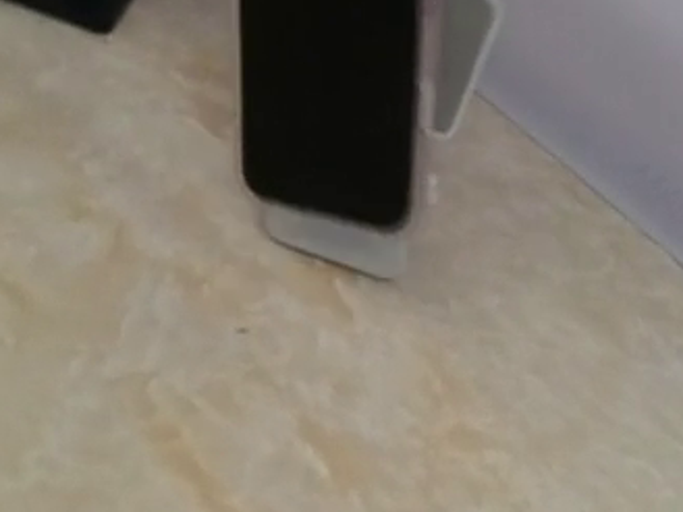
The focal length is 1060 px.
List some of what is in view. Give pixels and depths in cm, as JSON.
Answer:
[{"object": "phone", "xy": [320, 61], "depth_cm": 34.4}]

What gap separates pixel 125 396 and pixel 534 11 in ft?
1.275

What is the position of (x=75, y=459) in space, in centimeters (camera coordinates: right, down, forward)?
(-8.6, 6.7, 33.7)

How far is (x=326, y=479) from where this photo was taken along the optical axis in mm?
370

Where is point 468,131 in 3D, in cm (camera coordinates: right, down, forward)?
(7.2, -7.0, 59.4)

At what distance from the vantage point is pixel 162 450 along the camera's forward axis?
353 millimetres

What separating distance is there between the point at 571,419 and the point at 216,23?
0.299 meters

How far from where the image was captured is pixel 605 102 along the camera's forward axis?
2.027ft

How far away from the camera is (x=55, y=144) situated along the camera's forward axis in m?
0.454

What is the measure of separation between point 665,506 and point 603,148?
26.6cm

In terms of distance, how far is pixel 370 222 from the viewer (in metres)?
0.372

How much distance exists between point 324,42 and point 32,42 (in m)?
0.225

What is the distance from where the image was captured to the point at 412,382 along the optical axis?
0.423m

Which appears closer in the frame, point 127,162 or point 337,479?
point 337,479

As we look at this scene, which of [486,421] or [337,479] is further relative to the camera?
[486,421]

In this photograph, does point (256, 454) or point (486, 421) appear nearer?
point (256, 454)

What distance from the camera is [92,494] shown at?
1.080ft

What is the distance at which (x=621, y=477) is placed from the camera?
425 millimetres
